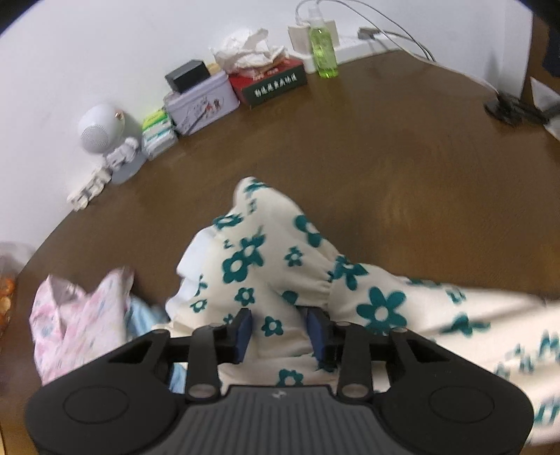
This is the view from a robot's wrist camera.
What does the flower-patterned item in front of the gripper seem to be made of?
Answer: Soft fabric
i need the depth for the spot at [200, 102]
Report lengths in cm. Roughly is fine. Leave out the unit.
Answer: 33
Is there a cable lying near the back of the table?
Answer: Yes, a thin cable runs along the back toward the right side.
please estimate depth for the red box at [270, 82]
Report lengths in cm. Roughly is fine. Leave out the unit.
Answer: 33
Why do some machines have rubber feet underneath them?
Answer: Rubber feet reduce vibration and help stop the machine from sliding.
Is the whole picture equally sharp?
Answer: No, parts of the picture look soft or blurred, especially toward the edges.
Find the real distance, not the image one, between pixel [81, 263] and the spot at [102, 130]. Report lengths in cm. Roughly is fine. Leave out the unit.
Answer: 20
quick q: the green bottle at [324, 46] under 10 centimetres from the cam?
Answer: no
